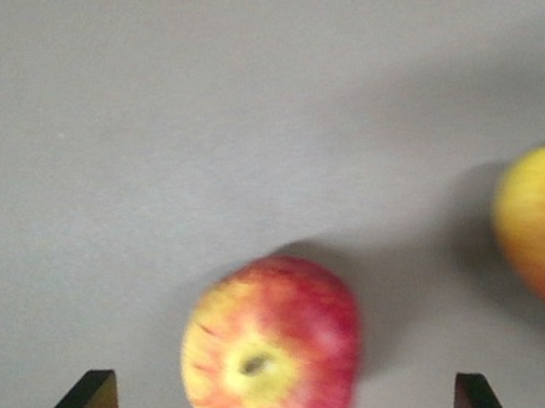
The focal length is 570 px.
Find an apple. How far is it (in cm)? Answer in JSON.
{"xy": [273, 335], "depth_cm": 19.9}
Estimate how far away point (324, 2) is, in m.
0.25
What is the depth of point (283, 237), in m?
0.26
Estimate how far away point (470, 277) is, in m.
0.25
